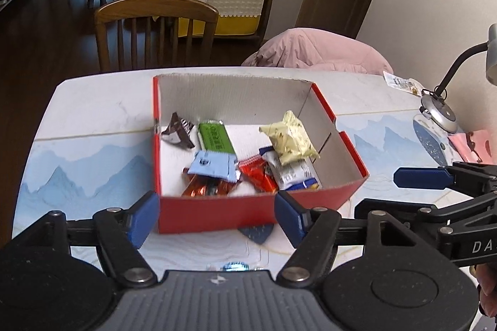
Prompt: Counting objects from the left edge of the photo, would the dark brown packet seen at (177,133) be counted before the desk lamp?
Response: Yes.

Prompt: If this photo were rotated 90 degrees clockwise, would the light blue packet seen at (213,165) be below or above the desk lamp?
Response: Above.

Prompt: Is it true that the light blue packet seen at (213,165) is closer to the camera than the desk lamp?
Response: Yes.

